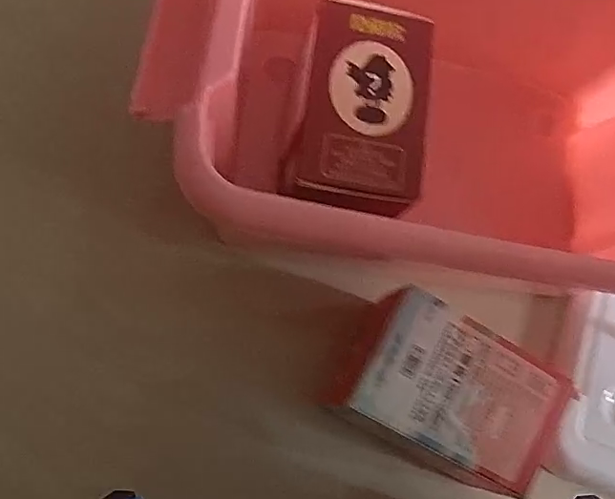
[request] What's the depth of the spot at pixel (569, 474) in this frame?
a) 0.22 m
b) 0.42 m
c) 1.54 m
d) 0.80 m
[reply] b
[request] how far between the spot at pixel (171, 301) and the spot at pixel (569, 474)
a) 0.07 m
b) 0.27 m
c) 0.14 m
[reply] b
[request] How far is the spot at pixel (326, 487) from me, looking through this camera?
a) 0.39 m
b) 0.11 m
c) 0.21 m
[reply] a
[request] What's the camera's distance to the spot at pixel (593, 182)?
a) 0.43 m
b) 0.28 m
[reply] a
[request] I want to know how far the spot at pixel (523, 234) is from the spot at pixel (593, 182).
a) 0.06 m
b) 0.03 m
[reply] a
